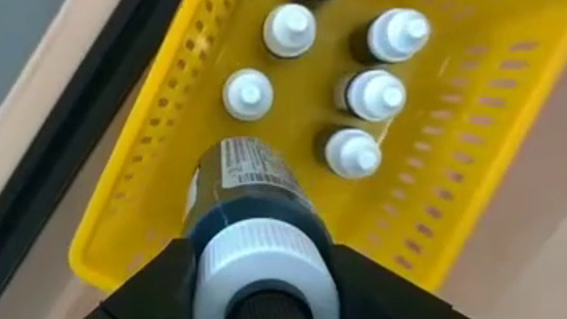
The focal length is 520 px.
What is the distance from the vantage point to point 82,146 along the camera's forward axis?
198mm

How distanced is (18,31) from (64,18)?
904 mm

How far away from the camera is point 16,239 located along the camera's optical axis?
0.651 ft

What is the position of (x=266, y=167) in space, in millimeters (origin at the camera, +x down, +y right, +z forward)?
(2, -5, 134)

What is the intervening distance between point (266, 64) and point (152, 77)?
0.220 feet

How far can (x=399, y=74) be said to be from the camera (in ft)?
0.731

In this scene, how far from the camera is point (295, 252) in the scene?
9.1cm

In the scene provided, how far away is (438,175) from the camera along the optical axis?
0.649ft

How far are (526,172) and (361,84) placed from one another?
95mm

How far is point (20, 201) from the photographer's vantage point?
196mm

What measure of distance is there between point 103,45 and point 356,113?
0.099 meters

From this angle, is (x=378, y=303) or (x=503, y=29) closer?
(x=378, y=303)

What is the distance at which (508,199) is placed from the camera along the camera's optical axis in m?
0.237

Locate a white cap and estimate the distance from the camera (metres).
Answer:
[247, 279], 0.090 metres

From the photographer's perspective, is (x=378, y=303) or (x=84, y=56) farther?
(x=84, y=56)

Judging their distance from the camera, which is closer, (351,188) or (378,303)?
(378,303)

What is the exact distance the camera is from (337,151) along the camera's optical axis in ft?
0.626

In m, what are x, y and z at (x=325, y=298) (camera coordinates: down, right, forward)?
(0.025, 0.007, 0.093)
